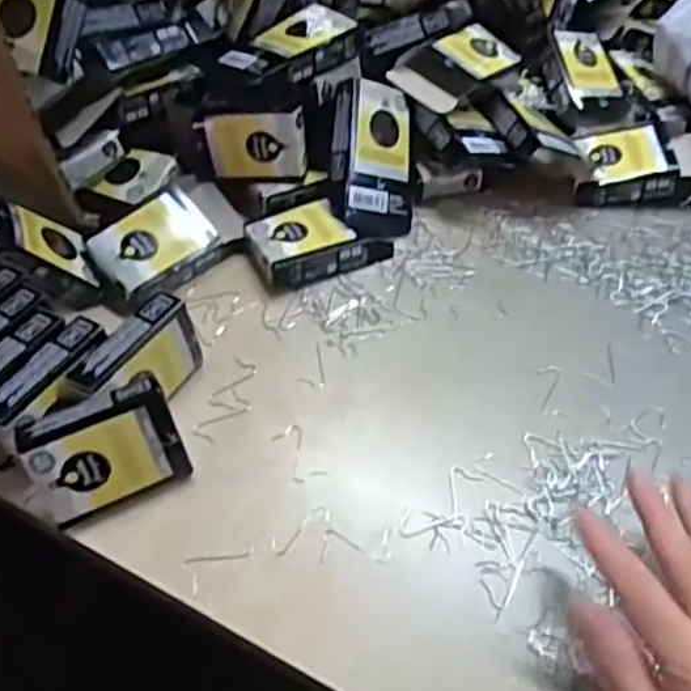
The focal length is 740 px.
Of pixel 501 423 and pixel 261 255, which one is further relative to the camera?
pixel 261 255

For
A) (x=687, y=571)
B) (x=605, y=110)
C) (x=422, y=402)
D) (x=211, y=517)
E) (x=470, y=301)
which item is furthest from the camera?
(x=605, y=110)

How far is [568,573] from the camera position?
0.368 m

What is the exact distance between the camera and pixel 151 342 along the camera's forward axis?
1.328 feet

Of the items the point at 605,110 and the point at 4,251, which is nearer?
the point at 4,251

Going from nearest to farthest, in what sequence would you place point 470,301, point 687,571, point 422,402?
point 687,571 < point 422,402 < point 470,301

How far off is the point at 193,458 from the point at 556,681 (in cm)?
21.5

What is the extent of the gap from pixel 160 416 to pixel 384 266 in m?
0.191

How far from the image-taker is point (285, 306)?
1.579 feet

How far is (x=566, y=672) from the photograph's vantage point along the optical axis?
341 mm

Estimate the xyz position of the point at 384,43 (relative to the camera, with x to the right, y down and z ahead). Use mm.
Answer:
(28, -217, 529)

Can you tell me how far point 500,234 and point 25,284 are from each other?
30.8 centimetres

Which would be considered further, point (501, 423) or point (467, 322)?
point (467, 322)

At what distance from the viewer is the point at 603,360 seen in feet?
1.475

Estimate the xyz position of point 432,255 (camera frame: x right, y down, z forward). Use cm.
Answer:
(6.0, -6.2, 50.8)

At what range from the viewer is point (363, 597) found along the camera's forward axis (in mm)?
371

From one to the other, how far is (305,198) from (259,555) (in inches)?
9.88

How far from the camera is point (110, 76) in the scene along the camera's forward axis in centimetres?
49.5

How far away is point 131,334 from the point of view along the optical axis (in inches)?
15.86

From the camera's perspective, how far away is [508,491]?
398 mm

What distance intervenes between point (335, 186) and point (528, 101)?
0.195 m

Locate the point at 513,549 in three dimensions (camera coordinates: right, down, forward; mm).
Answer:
(86, 104, 379)

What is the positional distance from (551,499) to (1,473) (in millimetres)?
298
